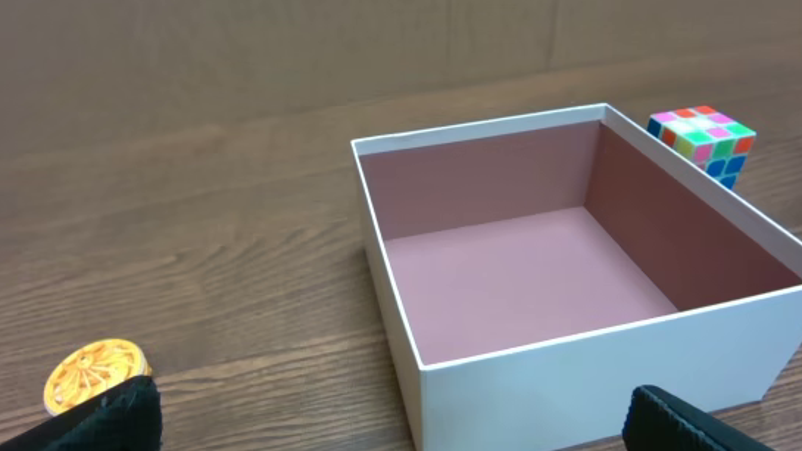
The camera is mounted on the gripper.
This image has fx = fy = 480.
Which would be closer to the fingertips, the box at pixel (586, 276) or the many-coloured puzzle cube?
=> The box
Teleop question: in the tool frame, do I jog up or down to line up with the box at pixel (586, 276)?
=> Down
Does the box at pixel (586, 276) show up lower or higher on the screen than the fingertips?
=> Higher
